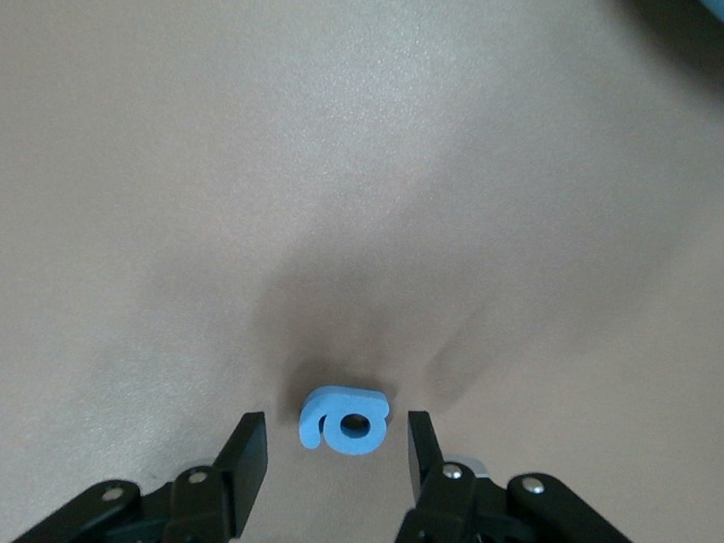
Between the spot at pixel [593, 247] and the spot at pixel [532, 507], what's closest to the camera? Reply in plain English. Between the spot at pixel [593, 247] and the spot at pixel [532, 507], the one that comes first in depth is the spot at pixel [532, 507].
